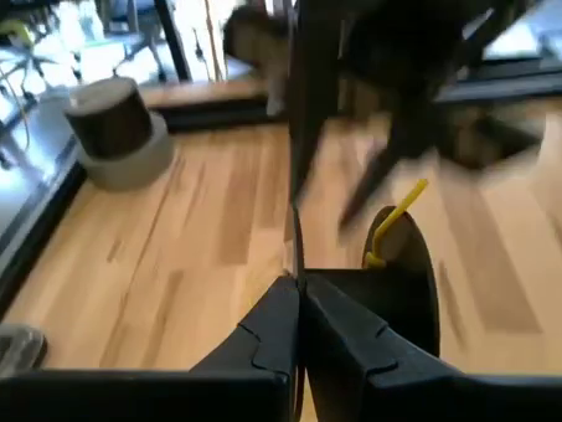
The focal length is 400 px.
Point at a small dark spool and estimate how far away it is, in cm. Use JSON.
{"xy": [106, 111], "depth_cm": 52.7}
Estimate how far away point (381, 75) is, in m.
0.220
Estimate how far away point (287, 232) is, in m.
0.485
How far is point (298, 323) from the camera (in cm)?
8.1
